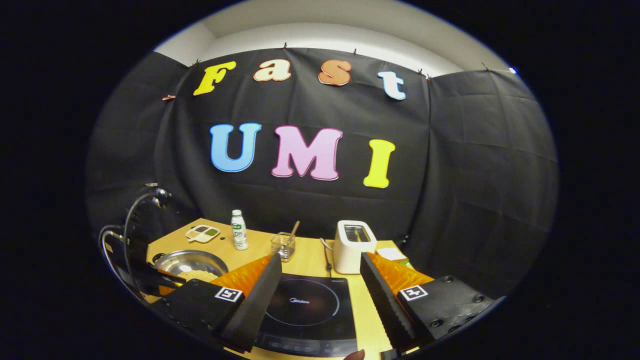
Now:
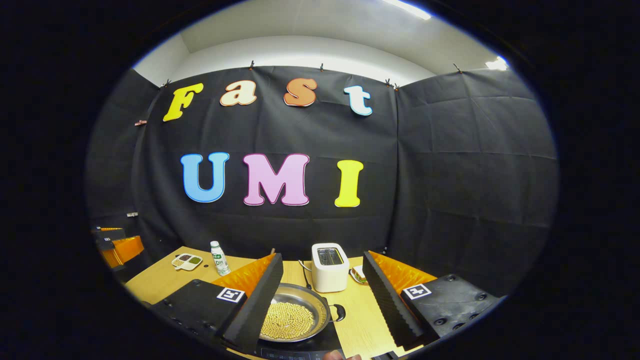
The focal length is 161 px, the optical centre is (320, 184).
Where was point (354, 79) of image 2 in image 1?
[387, 66]
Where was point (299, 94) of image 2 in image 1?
[334, 74]
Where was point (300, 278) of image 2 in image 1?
[320, 258]
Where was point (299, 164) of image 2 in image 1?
[331, 139]
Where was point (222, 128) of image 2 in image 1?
[254, 101]
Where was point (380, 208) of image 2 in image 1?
[407, 193]
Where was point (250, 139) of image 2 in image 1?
[283, 112]
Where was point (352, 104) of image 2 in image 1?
[386, 88]
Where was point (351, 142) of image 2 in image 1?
[384, 123]
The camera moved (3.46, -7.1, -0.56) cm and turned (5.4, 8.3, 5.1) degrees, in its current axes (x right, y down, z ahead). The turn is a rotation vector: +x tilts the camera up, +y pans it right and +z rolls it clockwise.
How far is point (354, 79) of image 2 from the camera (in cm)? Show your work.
Same point in image 1: (387, 66)
Lens distortion: too large to triangulate
Depth by eye ≈ 97.0 cm
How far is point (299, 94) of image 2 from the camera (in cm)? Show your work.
Same point in image 1: (334, 74)
Lens distortion: too large to triangulate
Depth by eye ≈ 88.7 cm
